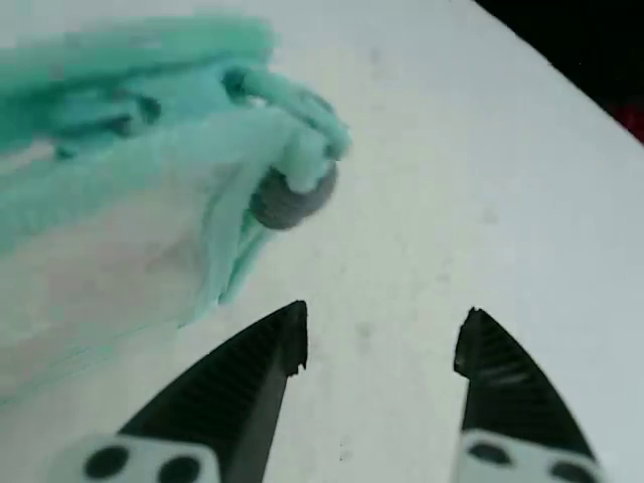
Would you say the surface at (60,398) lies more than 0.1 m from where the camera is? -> Yes.
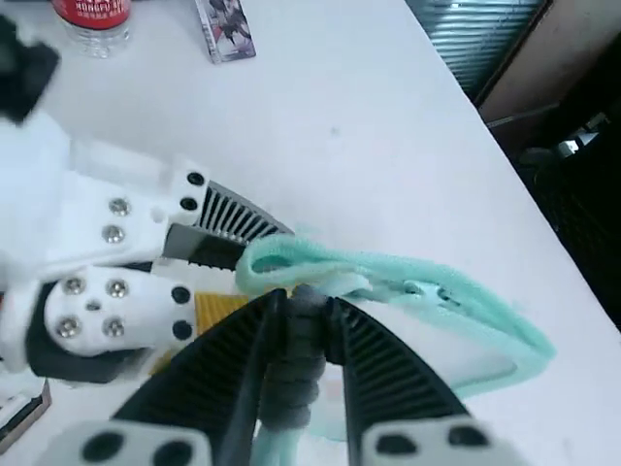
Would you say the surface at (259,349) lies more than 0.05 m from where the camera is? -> Yes.
